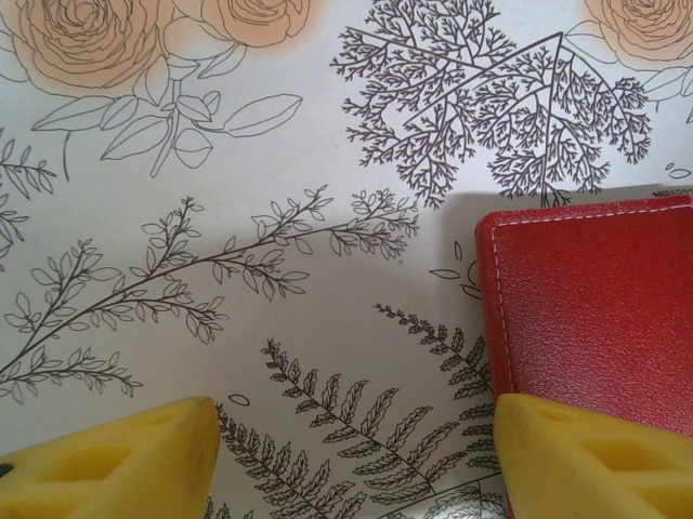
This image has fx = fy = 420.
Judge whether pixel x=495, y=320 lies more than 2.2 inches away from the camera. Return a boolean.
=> true
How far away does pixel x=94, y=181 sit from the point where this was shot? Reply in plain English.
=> Its depth is about 4.0 inches.
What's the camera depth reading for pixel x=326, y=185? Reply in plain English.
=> It's 4.2 inches away.
